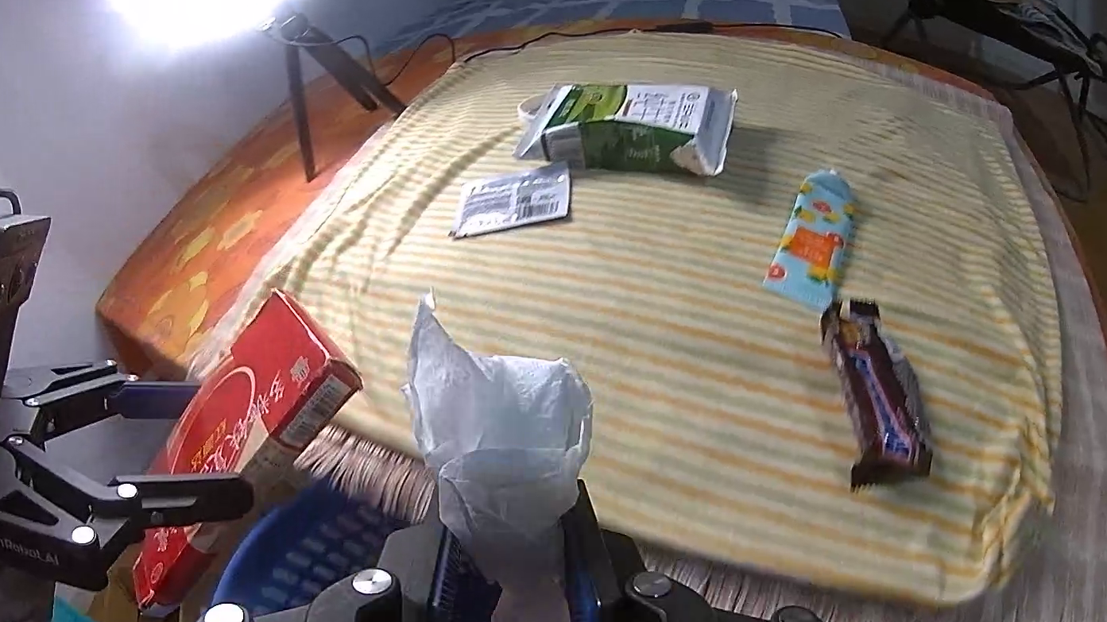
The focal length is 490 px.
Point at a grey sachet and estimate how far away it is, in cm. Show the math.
Position in the image: (511, 197)
Edge pixels: (456, 212), (571, 188)
Size in pixels = √((571 − 456)² + (212 − 188)²) = 117 px
Real size ≈ 8.0 cm
Depth = focal length × real size / size in pixels = 490 × 8.0 / 117 = 33.5 cm
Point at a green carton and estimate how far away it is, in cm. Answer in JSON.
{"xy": [625, 128], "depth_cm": 28.1}
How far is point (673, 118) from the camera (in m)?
0.275
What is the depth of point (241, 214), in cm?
51.0
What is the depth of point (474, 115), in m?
0.416
